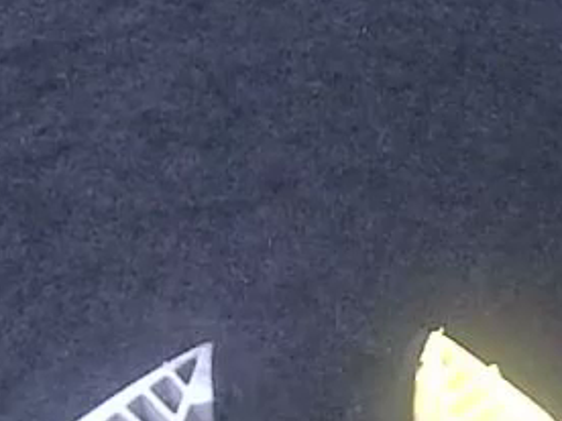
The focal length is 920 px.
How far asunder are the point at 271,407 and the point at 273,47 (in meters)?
0.089

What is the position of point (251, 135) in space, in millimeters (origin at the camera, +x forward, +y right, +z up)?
(210, -7, 17)

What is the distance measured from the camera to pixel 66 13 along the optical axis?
0.221 m

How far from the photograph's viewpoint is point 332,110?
0.216 meters

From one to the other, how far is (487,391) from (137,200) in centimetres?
10.3

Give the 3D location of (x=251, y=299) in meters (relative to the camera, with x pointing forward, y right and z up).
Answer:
(0.190, -0.006, -0.018)

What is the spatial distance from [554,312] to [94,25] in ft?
0.406

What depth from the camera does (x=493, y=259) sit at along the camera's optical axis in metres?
0.202

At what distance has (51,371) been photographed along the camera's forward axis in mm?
178

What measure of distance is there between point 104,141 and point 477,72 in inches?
3.61

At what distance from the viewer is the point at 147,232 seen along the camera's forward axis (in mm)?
195

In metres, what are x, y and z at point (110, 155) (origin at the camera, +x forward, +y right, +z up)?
(0.203, -0.037, 0.012)

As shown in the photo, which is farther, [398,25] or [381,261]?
[398,25]

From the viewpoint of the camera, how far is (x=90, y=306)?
0.186 meters

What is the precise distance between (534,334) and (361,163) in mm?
54

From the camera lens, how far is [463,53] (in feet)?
0.753

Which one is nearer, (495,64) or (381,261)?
(381,261)

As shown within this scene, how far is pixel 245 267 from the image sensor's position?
7.63 inches

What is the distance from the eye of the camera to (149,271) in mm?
191

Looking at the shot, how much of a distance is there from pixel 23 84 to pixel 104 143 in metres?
0.024
